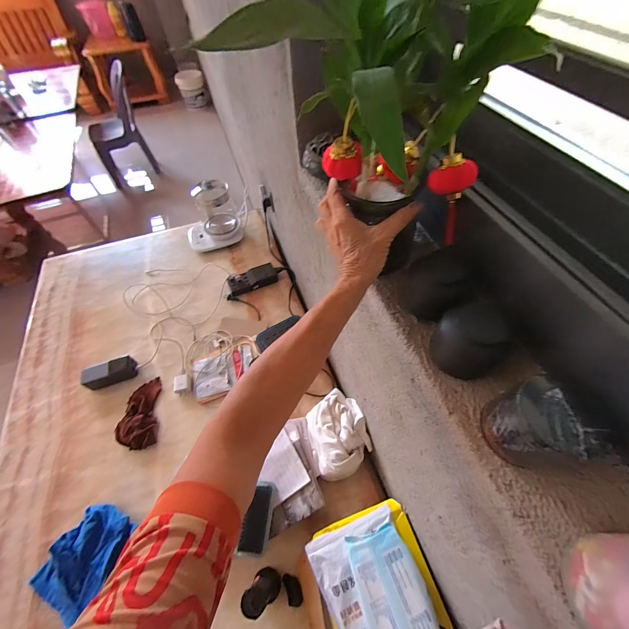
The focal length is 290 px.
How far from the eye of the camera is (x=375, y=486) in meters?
0.673

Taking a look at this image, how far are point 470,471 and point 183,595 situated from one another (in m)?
0.263

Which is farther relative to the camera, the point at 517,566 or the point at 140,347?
the point at 140,347

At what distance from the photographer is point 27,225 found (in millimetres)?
1921

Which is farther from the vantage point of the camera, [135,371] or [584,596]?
[135,371]

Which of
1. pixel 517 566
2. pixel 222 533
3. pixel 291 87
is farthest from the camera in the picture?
pixel 291 87

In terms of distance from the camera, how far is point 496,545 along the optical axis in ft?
0.936

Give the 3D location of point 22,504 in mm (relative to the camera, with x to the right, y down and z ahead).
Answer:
(-689, 449, 683)

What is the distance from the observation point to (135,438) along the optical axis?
71.7 cm

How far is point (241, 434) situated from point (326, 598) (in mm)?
470

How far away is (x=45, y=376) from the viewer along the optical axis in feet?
2.746

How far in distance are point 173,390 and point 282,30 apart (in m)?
0.812

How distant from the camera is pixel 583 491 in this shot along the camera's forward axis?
0.251 m

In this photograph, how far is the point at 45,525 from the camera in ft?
2.126

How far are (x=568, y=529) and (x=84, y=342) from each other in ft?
3.796

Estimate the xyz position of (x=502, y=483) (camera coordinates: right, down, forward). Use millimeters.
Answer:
(168, 152, 260)

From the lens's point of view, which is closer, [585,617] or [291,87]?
[585,617]

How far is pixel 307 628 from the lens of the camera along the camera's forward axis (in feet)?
1.808

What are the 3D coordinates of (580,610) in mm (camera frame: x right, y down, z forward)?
(189, 211, 207)

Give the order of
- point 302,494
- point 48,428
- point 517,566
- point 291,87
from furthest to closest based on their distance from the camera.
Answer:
1. point 48,428
2. point 302,494
3. point 291,87
4. point 517,566

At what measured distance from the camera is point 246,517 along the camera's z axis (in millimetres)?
572

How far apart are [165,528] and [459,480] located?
295mm

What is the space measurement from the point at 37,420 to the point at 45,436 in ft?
0.194
